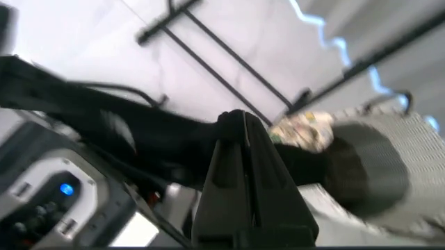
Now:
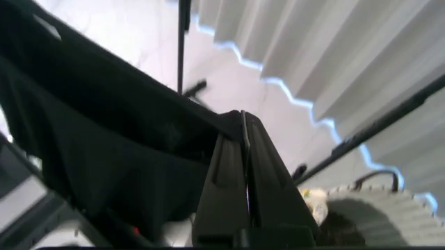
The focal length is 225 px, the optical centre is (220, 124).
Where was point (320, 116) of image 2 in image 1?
[330, 35]
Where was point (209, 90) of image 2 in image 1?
[207, 5]
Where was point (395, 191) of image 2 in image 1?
[407, 115]
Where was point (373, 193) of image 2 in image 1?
[382, 117]
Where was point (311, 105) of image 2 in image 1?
[321, 22]
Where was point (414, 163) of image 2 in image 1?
[425, 86]
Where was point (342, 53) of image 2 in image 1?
out of view
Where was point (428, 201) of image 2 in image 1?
[429, 125]
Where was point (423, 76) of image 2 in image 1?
out of view
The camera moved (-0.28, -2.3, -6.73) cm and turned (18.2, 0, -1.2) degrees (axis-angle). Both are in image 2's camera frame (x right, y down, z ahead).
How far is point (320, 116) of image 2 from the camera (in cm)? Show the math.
Same point in image 1: (330, 35)
Lens distortion: small
With the camera's turn undone = (330, 35) rotated by (-18.2, 0, 1.2) degrees = (324, 113)
Parallax in x = 324 - 320 = 4 px, too small to triangulate
Depth by eye ~ 126.8 cm
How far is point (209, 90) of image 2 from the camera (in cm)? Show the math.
Same point in image 1: (207, 5)
Lens distortion: small
With the camera's turn undone = (207, 5) rotated by (-18.2, 0, 1.2) degrees = (210, 85)
Parallax in y = 85 - 90 = -5 px, too small to triangulate
Depth by eye ~ 131.4 cm
